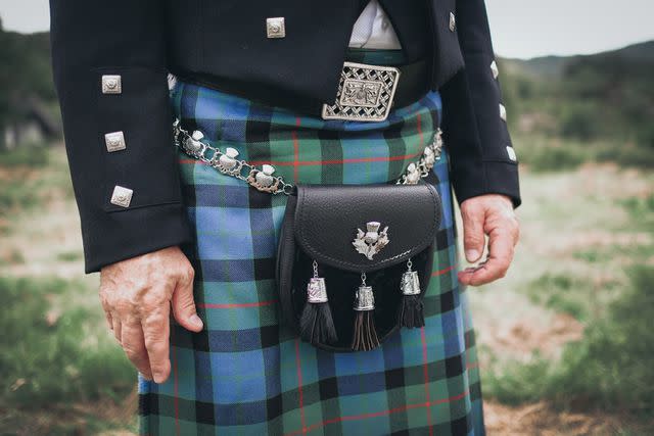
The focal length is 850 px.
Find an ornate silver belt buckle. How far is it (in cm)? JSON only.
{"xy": [364, 93], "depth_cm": 108.4}
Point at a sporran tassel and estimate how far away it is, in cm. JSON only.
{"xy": [317, 312], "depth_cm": 105.5}
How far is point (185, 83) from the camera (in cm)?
107.9
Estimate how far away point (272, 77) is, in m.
1.022
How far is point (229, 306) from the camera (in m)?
1.060
